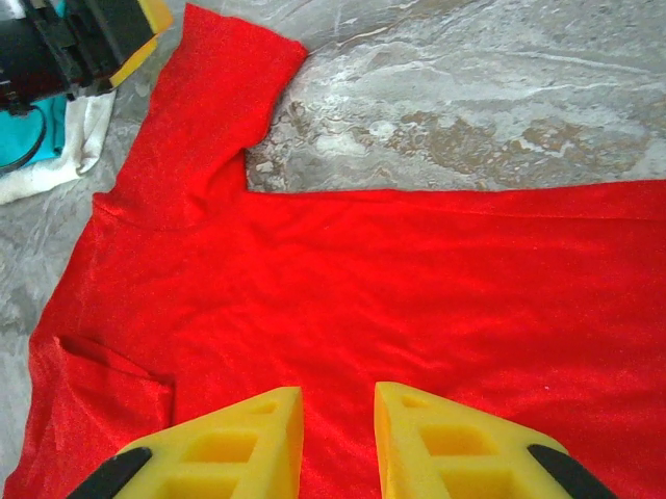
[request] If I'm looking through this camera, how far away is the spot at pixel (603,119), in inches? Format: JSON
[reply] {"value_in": 7.1}
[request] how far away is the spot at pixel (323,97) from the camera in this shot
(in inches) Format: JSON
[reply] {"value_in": 10.7}
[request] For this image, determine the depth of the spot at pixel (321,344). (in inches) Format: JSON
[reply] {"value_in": 9.3}
